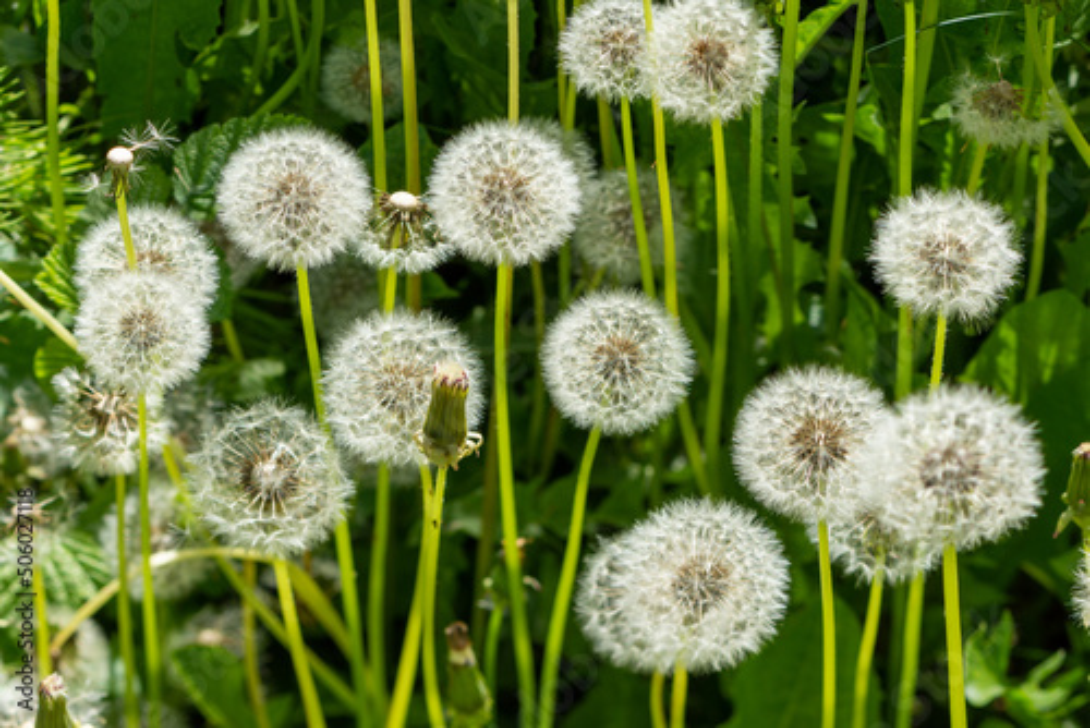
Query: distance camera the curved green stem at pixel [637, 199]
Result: ~529 millimeters
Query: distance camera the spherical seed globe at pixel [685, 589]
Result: ~494 millimeters
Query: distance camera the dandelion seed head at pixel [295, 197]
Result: ~504 millimeters
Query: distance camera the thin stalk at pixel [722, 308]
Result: ~536 millimeters
